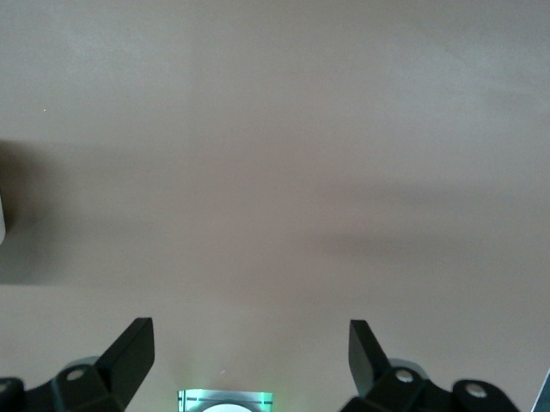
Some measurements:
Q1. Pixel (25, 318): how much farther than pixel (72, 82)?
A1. Compared with pixel (72, 82), pixel (25, 318) is farther from the lens by 4.7 in.

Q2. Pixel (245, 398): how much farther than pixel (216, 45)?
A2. Compared with pixel (216, 45), pixel (245, 398) is farther from the lens by 7.9 in.

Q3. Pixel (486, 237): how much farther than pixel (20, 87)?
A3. Compared with pixel (20, 87), pixel (486, 237) is farther from the lens by 4.0 in.

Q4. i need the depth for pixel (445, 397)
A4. The distance from the camera to pixel (445, 397) is 4.0 in.

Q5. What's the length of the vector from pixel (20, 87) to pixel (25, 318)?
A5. The real-world distance between pixel (20, 87) and pixel (25, 318) is approximately 16.4 in.

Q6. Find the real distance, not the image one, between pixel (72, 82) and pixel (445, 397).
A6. The actual distance between pixel (72, 82) and pixel (445, 397) is close to 23.2 in.

